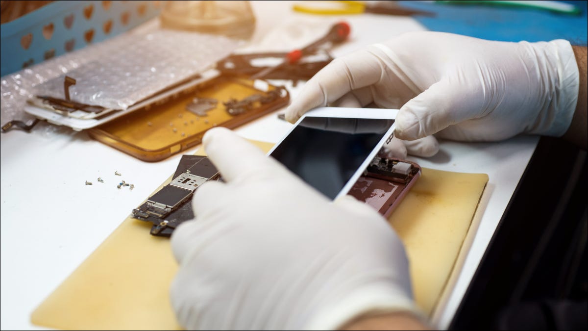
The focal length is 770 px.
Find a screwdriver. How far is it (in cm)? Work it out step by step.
Location: (310, 49)
Edges: (250, 78), (349, 26)
Apparent span = √((349 − 250)² + (78 − 26)²) = 112 px
Physical span ≈ 10.9 cm
Distance = focal length × physical span ÷ apparent span = 770 × 10.9 ÷ 112 = 74.9 cm
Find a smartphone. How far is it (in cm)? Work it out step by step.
Location: (334, 146)
Edges: (285, 166), (395, 116)
Apparent span = √((395 − 285)² + (166 − 116)²) = 121 px
Physical span ≈ 7.5 cm
Distance = focal length × physical span ÷ apparent span = 770 × 7.5 ÷ 121 = 47.7 cm
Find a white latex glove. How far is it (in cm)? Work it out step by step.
Location: (455, 86)
Edges: (306, 84), (577, 88)
Apparent span = √((577 − 306)² + (88 − 84)²) = 271 px
Physical span ≈ 19.4 cm
Distance = focal length × physical span ÷ apparent span = 770 × 19.4 ÷ 271 = 55.1 cm
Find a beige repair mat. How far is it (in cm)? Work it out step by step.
Location: (151, 259)
Edges: (31, 316), (472, 216)
Apparent span = √((472 − 31)² + (316 − 216)²) = 452 px
Physical span ≈ 25.8 cm
Distance = focal length × physical span ÷ apparent span = 770 × 25.8 ÷ 452 = 44.0 cm
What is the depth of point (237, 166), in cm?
41.2
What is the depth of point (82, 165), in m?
0.544
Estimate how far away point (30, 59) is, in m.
0.656
